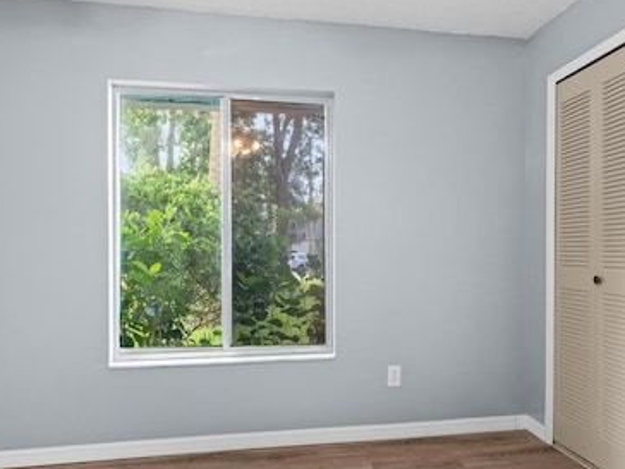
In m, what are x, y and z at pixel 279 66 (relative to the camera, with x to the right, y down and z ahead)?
(-0.19, -0.96, 3.06)

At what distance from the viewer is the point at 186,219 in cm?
307

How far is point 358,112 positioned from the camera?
122 inches

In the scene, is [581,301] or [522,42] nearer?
[581,301]

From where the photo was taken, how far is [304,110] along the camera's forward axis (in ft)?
10.6

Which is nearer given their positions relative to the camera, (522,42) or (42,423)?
(42,423)

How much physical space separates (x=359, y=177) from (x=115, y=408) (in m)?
1.89

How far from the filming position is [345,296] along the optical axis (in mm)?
3033

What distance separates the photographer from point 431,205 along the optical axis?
3.14 meters

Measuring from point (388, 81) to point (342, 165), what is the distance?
582 millimetres

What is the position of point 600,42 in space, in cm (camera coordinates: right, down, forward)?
(144, -95, 259)

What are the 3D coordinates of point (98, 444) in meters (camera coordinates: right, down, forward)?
(-1.16, 1.14, 2.77)

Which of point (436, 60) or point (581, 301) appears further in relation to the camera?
point (436, 60)

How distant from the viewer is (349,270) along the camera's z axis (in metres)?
3.04

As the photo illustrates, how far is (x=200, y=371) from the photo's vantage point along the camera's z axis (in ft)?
9.48

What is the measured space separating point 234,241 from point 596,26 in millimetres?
2238

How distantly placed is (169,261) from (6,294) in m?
0.83

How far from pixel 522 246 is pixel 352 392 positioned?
1403 mm

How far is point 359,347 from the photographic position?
303cm

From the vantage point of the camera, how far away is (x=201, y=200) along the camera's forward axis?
3.09 metres

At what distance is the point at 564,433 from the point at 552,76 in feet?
6.64
